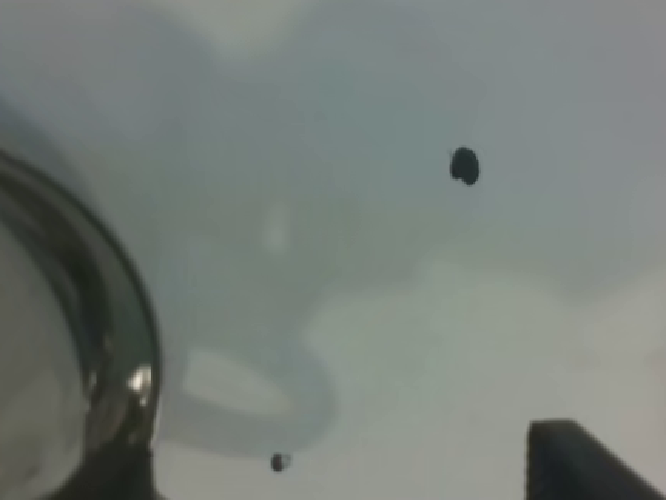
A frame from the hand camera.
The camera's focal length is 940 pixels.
camera-to-spot at (284, 230) distance	185 millimeters
estimated depth of the spot at (270, 85)	178 millimeters
the spot at (181, 77) z-depth	176 millimeters
the spot at (557, 389) distance to camera	200 millimeters
